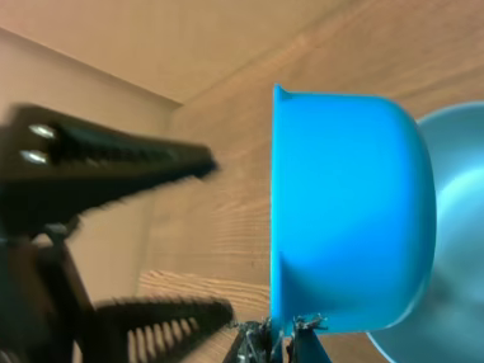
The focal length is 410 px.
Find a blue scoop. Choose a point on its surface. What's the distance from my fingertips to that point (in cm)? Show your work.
Where the fingertips would meet: at (287, 344), depth ≈ 9.5 cm
Blue scoop: at (352, 177), depth ≈ 10.0 cm
Forward = object depth − fingertip depth = 10.0 − 9.5 = 0.5 cm
Right of the fingertips ≈ 1.6 cm
Down from the fingertips ≈ -3.9 cm
Distance = √(forward² + right² + down²) = √(0.5² + 1.6² + (-3.9)²) = 4.2 cm
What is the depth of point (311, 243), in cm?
9.6
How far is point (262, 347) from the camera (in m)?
0.077
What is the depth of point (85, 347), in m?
0.206
